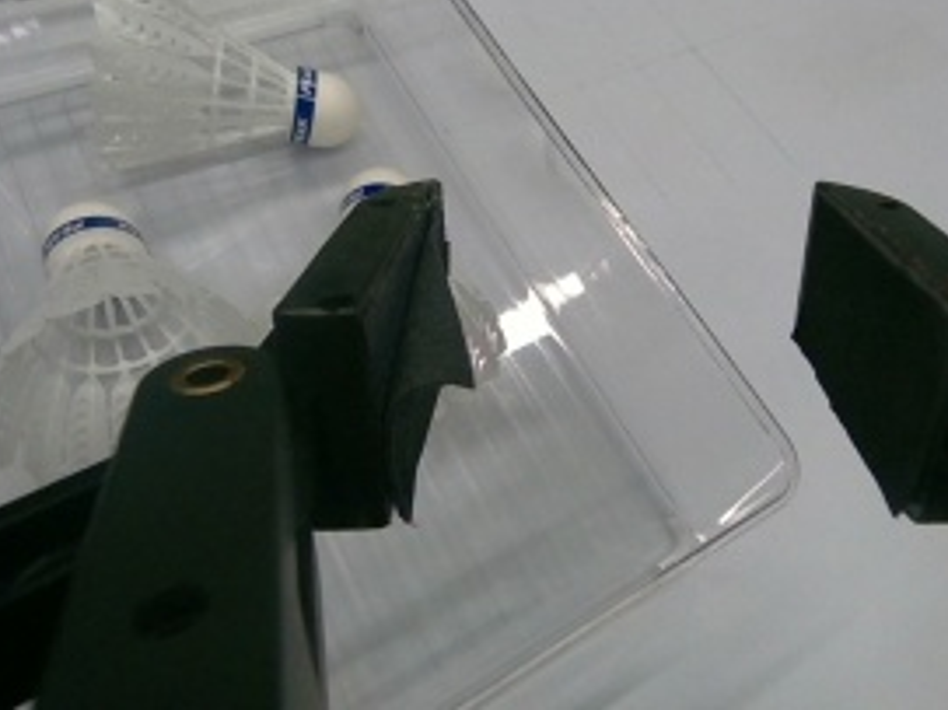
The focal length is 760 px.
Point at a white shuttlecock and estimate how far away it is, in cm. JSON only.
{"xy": [127, 316], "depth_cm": 22.1}
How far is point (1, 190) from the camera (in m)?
0.247
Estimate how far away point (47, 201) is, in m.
0.248
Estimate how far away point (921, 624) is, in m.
0.228
